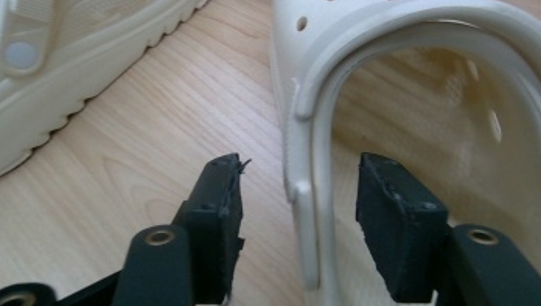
- Identify the one closer to the camera: the point at (122, 66) or the point at (148, 261).
(a) the point at (148, 261)
(b) the point at (122, 66)
- (a) the point at (148, 261)
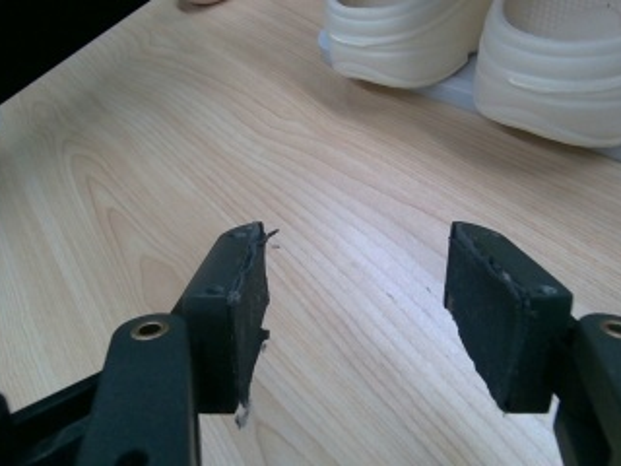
- Identify the one closer to the camera: the point at (292, 286) or the point at (30, 206).
(a) the point at (292, 286)
(b) the point at (30, 206)
- (a) the point at (292, 286)
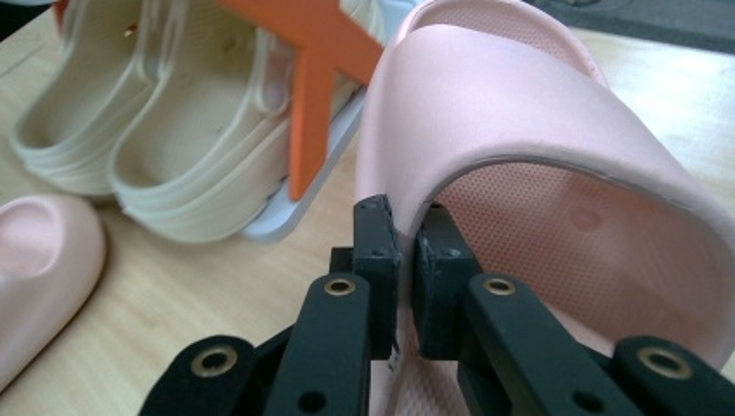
- Identify the one closer to the camera: the point at (656, 347) or the point at (243, 65).
(a) the point at (656, 347)
(b) the point at (243, 65)
- (a) the point at (656, 347)
